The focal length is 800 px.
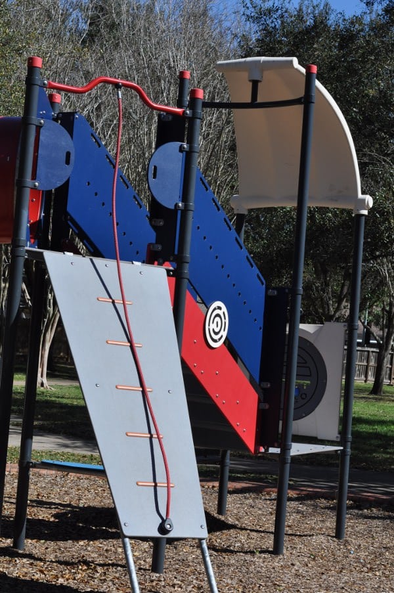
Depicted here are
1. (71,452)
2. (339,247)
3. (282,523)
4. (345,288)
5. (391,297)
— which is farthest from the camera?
(345,288)

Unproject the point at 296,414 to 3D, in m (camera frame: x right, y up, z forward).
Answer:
(0.77, -0.91, 6.19)

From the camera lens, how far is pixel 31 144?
4.31 meters

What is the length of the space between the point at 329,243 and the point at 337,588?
14.4 m

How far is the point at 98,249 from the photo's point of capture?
4891 millimetres

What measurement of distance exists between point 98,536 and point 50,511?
2.69 ft

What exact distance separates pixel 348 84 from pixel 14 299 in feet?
48.5

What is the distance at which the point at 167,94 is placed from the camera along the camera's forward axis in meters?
17.2

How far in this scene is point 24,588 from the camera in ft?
13.4

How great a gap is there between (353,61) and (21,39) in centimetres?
753

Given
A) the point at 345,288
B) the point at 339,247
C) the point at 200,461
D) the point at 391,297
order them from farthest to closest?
1. the point at 345,288
2. the point at 391,297
3. the point at 339,247
4. the point at 200,461

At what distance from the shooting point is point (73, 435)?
11234 millimetres

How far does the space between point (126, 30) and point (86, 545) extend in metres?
16.0

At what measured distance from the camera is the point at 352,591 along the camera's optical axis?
462 cm

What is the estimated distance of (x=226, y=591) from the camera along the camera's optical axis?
4.37 meters

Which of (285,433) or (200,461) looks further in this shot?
(200,461)

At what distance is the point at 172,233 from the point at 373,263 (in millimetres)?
16727

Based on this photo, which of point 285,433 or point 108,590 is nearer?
point 108,590

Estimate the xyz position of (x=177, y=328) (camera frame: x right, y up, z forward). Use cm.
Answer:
(-11, -19, 473)

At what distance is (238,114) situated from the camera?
21.6 ft

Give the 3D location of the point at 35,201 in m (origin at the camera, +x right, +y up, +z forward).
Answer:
(-0.93, 0.55, 4.62)

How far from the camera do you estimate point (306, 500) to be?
745cm

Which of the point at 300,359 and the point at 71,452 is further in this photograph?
the point at 71,452
